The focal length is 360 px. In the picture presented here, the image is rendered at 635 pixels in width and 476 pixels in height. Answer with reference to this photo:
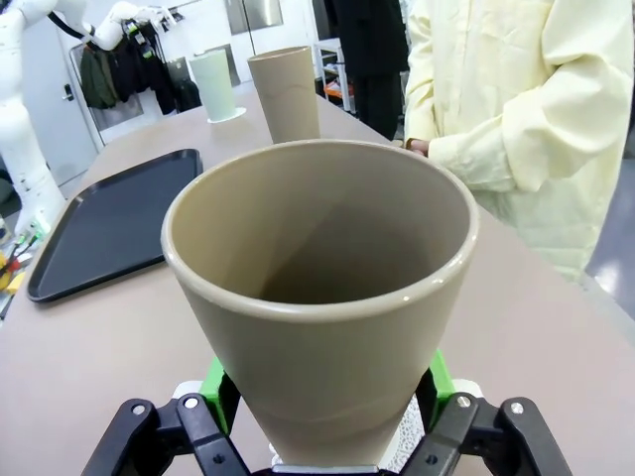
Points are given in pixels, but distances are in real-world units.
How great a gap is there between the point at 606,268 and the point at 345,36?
6.546 ft

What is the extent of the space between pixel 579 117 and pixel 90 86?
13.651 ft

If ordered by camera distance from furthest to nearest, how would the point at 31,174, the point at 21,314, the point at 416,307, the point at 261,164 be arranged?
1. the point at 31,174
2. the point at 21,314
3. the point at 261,164
4. the point at 416,307

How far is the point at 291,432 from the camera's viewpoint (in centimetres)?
10.1

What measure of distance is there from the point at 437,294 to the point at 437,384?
0.053 m

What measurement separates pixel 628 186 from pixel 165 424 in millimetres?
2864

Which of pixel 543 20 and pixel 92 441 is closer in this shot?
pixel 92 441

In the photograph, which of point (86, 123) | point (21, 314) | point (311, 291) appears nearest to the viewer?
point (311, 291)

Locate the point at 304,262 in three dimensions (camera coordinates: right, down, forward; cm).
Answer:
(-0.6, 0.5, 13.4)

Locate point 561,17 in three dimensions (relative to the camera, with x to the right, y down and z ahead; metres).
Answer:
(0.317, -0.303, 0.323)

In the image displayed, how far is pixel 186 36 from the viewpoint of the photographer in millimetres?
3266

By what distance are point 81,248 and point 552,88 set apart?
0.685 metres

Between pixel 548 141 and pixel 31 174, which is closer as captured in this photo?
pixel 548 141

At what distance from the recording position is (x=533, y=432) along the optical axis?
74mm

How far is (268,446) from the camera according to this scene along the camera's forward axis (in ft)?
0.641

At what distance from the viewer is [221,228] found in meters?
0.108

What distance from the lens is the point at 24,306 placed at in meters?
0.345

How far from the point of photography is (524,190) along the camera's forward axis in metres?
0.486

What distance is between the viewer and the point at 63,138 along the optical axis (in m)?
3.322

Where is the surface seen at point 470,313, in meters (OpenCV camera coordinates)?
(0.111, 0.048, 0.246)

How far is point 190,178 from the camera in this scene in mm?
520

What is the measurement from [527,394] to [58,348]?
404 millimetres

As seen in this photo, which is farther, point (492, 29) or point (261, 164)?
point (492, 29)
